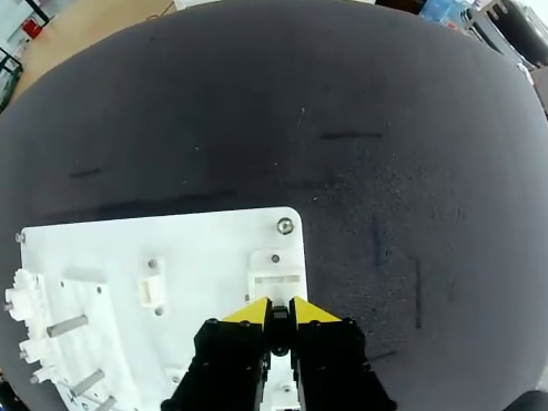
<question>If I'm looking through this camera, how far away is the white socket block at (273, 273)? Roughly is fine.</question>
<answer>11 centimetres</answer>
<question>how far between the surface at (356, 225) and the white socket block at (273, 273)
Roughly is fine.</question>
<answer>7 centimetres</answer>
<question>Work out how far the surface at (217, 239) is from the camera's viewpoint. Roughly is fine.</question>
<answer>14 centimetres</answer>
<question>Please estimate how far the surface at (139, 160) lies from the surface at (397, 267). Roughly is fine.</question>
<answer>20 centimetres</answer>
<question>what's the real distance the surface at (377, 254) to the surface at (217, 239)
Roughly is fine.</question>
<answer>10 centimetres</answer>
<question>Estimate, in the real 3D scene, the distance from the surface at (125, 189) to the surface at (269, 122). Roughly is fine.</question>
<answer>11 centimetres</answer>
<question>What's the depth to the surface at (356, 225)? Roughly is fine.</question>
<answer>14 centimetres</answer>
<question>Estimate the distance between the camera and the surface at (269, 122). Roughly is fine.</question>
<answer>15 centimetres</answer>
